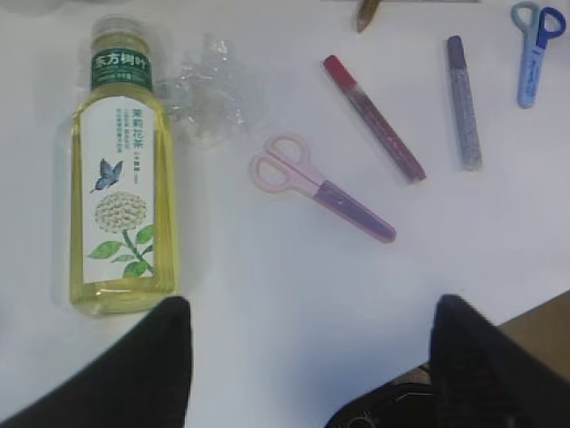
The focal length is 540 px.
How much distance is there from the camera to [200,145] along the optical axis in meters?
0.415

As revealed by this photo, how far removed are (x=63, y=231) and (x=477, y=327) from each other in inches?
13.07

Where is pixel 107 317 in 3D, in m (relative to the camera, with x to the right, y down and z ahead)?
(-0.115, 0.067, 0.363)

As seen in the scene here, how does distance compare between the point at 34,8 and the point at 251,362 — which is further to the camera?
the point at 34,8

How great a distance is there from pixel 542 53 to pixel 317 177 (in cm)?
25.8

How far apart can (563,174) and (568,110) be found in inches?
2.67

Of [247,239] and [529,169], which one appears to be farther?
[529,169]

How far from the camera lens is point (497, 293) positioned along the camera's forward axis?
0.416 m

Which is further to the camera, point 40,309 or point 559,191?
point 559,191

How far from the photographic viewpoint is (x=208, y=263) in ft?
1.265

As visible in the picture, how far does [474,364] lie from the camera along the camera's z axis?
0.094 m

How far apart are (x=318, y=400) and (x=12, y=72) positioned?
32.3 cm

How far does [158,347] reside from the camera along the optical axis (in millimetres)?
98

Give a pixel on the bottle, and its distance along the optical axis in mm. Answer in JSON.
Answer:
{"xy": [126, 202], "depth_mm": 327}

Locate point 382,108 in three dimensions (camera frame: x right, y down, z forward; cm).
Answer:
(8.2, -8.9, 45.5)

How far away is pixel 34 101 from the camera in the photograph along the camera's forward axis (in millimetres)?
405

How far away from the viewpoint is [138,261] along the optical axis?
1.040 ft

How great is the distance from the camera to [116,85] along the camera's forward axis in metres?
0.360
